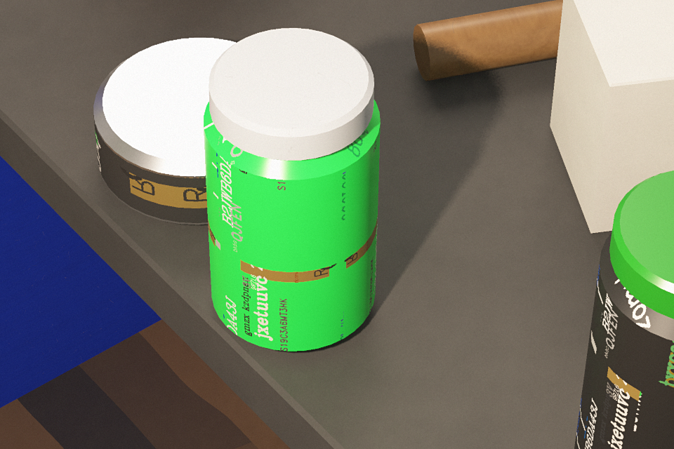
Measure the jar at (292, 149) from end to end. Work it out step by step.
Real size: about 12.4 cm
Edge pixels: (292, 28), (292, 350)
Size in pixels = 350 - 28 = 322 px
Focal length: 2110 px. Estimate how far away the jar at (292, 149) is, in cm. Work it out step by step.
Distance from the camera = focal length * real size / size in pixels = 2110 * 12.4 / 322 = 81.3 cm
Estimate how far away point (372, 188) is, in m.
0.771
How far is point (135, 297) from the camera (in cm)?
172.6
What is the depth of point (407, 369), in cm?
80.6
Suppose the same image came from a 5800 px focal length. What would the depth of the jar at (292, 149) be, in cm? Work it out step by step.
Distance from the camera = focal length * real size / size in pixels = 5800 * 12.4 / 322 = 223.4 cm
